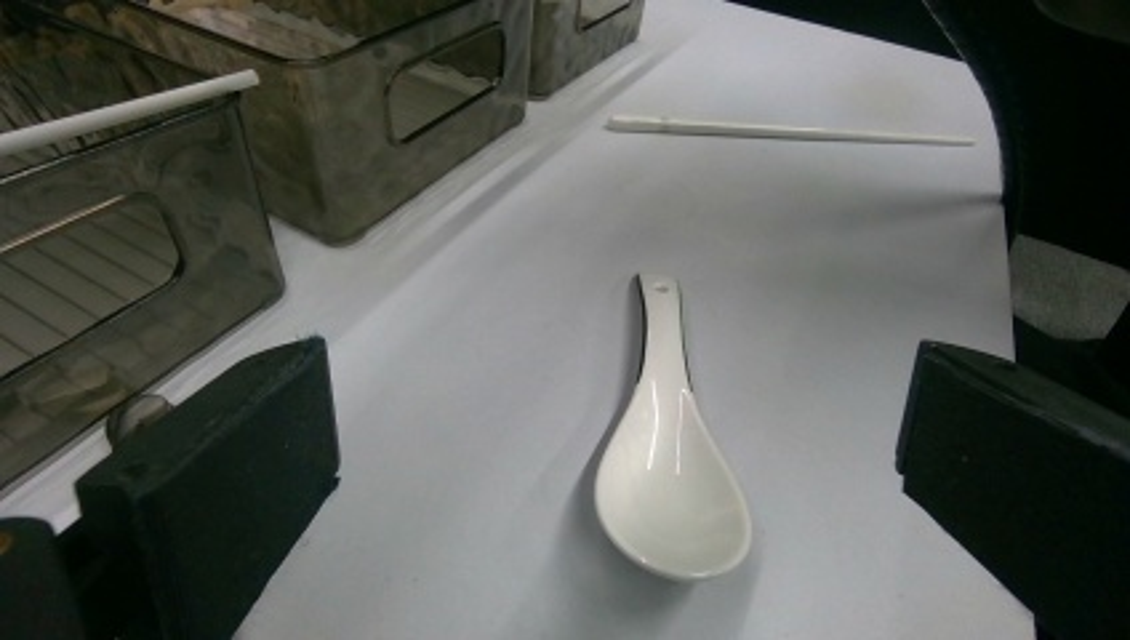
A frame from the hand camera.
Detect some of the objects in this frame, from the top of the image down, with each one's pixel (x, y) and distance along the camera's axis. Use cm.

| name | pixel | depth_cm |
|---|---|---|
| clear gray plastic bin | [358, 108] | 21.1 |
| white chopstick | [622, 124] | 33.8 |
| clear gray plastic bin | [129, 249] | 22.3 |
| white ceramic spoon | [667, 497] | 17.3 |

